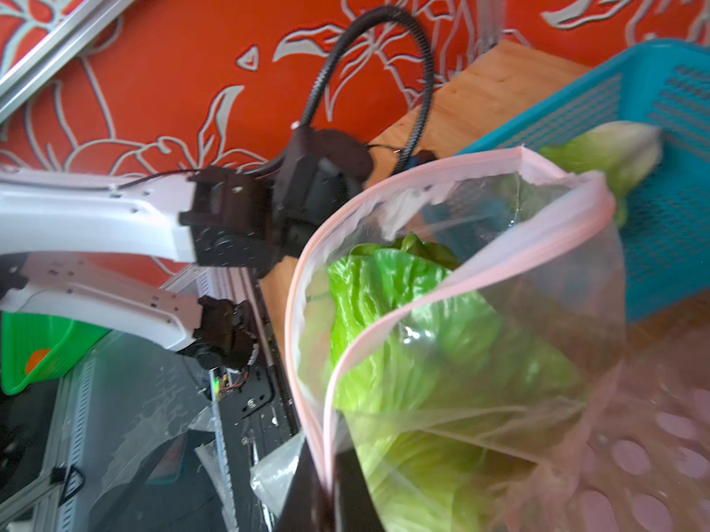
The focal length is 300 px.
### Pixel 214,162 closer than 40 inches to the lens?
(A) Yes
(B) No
A

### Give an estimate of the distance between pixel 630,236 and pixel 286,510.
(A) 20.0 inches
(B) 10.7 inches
A

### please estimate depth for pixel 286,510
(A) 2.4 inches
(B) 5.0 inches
A

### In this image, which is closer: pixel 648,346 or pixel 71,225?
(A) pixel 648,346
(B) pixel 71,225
B

